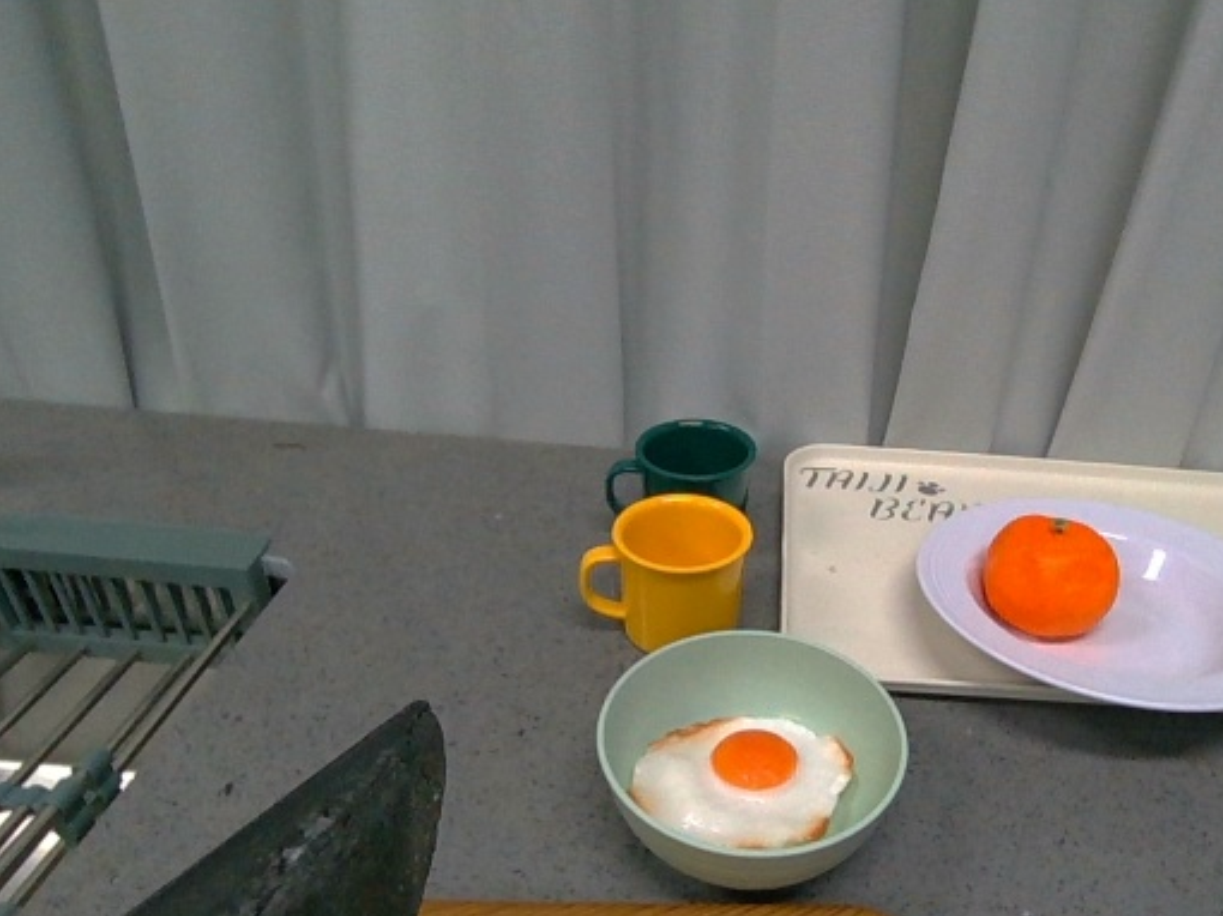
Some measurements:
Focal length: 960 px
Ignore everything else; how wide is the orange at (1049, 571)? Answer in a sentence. The breadth of the orange at (1049, 571) is about 0.07 m.
